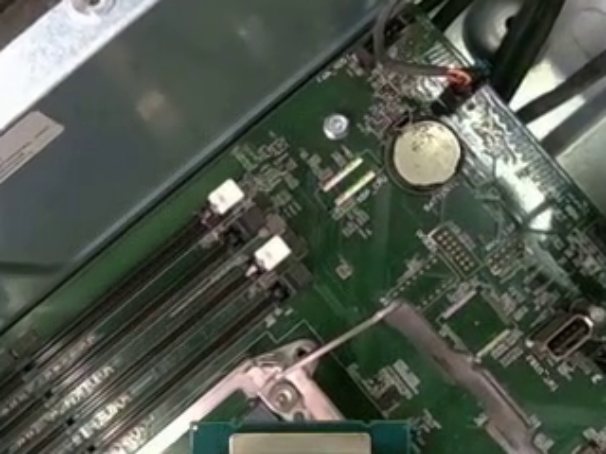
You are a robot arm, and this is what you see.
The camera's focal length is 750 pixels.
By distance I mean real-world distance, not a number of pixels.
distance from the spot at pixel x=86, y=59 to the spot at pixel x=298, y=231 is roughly 151 mm
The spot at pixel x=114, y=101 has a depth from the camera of 127 mm.
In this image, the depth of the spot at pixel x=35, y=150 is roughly 122 mm.
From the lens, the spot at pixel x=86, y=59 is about 78 mm away.
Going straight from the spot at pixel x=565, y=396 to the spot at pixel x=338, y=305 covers 72 mm.
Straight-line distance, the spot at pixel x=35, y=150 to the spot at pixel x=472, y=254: 145 mm.
